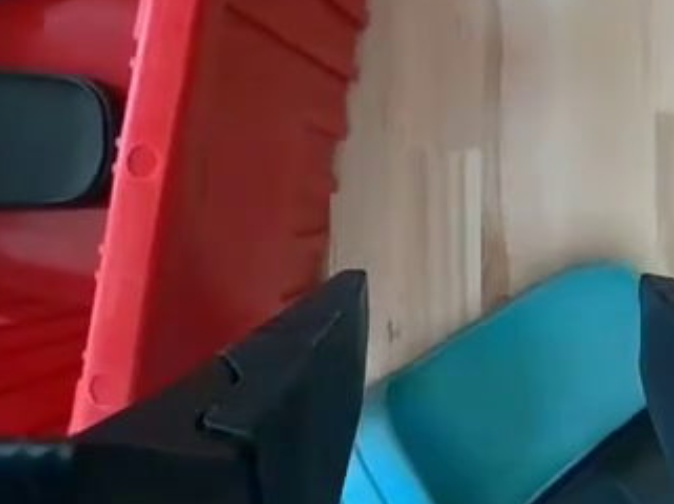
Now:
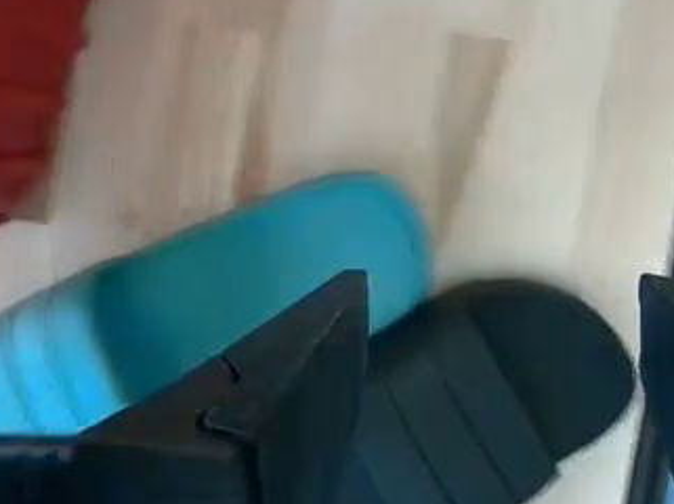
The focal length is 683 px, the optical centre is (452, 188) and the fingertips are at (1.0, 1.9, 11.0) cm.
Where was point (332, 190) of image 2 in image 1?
[570, 283]
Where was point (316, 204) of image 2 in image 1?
[557, 300]
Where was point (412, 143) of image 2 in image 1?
[639, 227]
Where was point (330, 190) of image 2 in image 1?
[568, 283]
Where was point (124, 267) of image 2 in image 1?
[402, 383]
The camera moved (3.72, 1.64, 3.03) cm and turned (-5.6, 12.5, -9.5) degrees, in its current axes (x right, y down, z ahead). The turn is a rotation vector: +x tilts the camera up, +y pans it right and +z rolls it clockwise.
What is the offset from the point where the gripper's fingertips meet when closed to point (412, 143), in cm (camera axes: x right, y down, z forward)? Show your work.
Match in image 1: (639, 227)
Lens distortion: small
Without the rotation = (639, 227) rotated by (5.6, -12.5, 9.5) degrees = (483, 177)
Parallax in x = 483 - 412 = 71 px
Pixels from centre = 483 - 452 = 31 px
Depth = (focal length · move right - pixels from centre · move ahead) / parallax = (683 · 3.72 - 31 · 3.03) / 71 = (2540.76 - 93.93) / 71 = 2446.83 / 71 = 34.5 cm
Right of the camera = (x - centre x) · depth / focal length = (412 - 452) · 34.5 / 683 = -2.0 cm
Down from the camera = (y - centre y) · depth / focal length = (143 - 188) · 34.5 / 683 = -2.3 cm
From the fingertips = (right, down, depth) - fingertips = (-2.0, -2.3, 34.5) - (1.0, 1.9, 11.0) = (-3.0, -4.2, 23.5) cm
Would the fingertips close on that exact spot? no
